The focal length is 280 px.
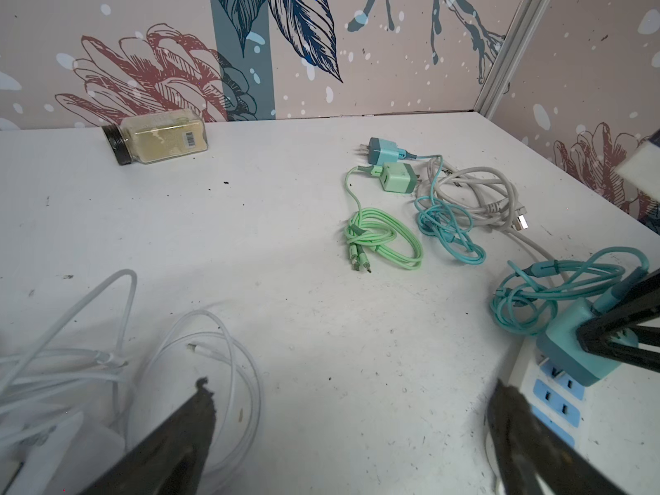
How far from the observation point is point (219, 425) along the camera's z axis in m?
0.199

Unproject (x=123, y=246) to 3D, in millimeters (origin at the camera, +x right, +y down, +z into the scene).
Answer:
(-199, -1, 285)

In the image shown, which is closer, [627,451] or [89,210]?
[627,451]

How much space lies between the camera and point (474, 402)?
22.6 cm

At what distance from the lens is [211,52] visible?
1.463 feet

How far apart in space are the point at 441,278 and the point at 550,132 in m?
0.560

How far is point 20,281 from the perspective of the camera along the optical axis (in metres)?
0.251

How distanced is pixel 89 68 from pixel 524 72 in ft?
2.780

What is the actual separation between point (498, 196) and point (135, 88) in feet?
1.936

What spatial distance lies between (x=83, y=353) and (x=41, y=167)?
0.254 meters

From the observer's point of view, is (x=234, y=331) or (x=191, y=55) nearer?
(x=234, y=331)

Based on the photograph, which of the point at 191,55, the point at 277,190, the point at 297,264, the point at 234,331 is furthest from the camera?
the point at 191,55

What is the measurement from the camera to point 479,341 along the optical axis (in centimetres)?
26.3

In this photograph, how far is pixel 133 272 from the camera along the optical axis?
267 millimetres

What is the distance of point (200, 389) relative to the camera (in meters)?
0.213

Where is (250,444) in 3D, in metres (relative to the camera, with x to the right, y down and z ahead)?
(-0.053, 0.123, 0.194)

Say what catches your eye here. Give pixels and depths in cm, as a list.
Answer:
- tabletop [255,257]: 29.7 cm

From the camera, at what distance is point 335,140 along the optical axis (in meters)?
0.486
